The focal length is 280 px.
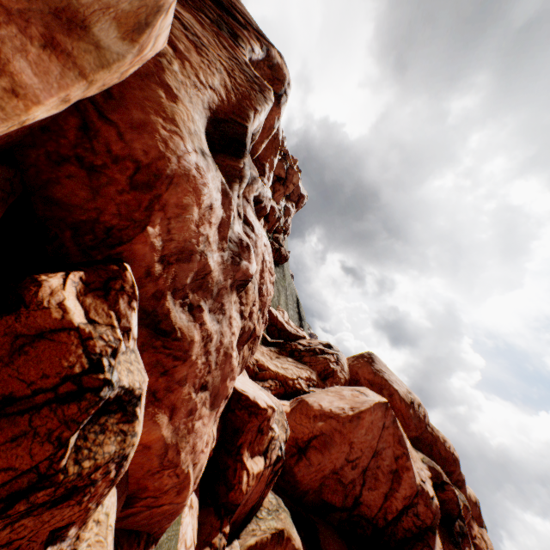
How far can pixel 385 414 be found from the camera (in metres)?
26.7

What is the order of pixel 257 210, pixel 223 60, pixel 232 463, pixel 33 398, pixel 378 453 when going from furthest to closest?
pixel 378 453
pixel 232 463
pixel 257 210
pixel 223 60
pixel 33 398

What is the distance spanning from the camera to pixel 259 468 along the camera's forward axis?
14461mm

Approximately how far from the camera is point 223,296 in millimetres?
5074

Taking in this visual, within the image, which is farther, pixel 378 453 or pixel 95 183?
pixel 378 453

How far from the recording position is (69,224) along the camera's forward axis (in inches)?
106

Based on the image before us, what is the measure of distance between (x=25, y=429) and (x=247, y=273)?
3827 mm

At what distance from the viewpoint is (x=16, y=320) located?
218cm

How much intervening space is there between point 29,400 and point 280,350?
40.8m

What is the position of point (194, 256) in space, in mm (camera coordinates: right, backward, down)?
(-1148, -3928, -264)

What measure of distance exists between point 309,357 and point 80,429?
39.6 m

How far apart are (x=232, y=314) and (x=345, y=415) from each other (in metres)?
23.2

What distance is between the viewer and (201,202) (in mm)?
3545

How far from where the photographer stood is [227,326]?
18.0 feet

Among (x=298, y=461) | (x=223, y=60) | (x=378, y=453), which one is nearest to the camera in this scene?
(x=223, y=60)

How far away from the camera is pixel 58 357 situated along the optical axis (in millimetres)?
2330

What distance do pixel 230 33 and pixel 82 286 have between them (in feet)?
17.7

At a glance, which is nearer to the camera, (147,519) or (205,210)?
(205,210)

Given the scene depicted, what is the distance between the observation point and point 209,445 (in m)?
6.39

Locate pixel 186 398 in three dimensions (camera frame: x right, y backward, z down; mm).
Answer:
(-1520, -4746, 2128)

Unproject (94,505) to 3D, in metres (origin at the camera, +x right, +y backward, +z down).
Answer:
(-1.85, -2.82, 2.36)

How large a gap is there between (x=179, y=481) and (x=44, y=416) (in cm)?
399

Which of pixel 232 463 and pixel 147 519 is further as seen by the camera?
pixel 232 463
